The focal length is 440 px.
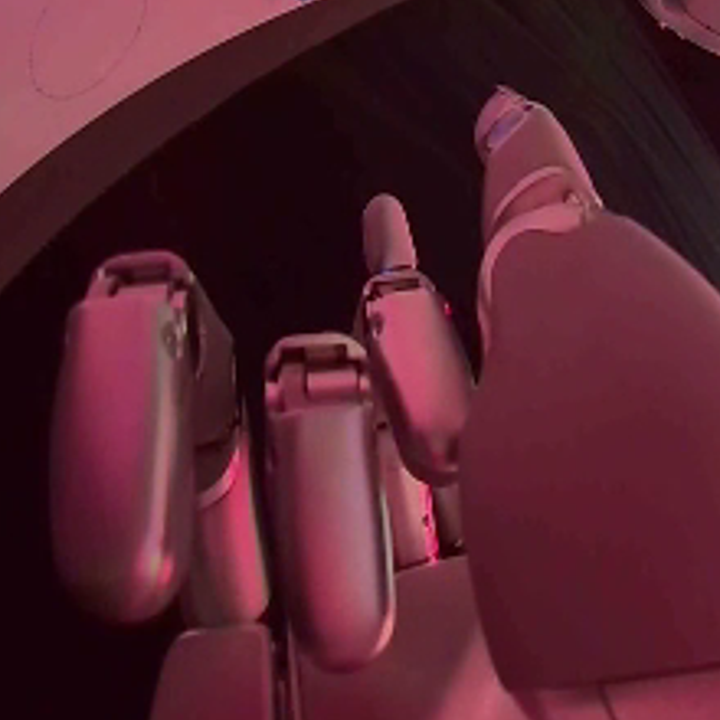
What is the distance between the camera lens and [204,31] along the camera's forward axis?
0.823ft

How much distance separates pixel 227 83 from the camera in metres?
0.345

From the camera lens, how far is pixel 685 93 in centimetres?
192.0

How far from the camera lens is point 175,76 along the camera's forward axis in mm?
282

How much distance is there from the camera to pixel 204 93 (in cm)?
32.9

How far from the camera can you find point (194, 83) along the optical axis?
0.308 meters

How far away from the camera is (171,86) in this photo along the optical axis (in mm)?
288

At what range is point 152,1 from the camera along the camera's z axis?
197 millimetres
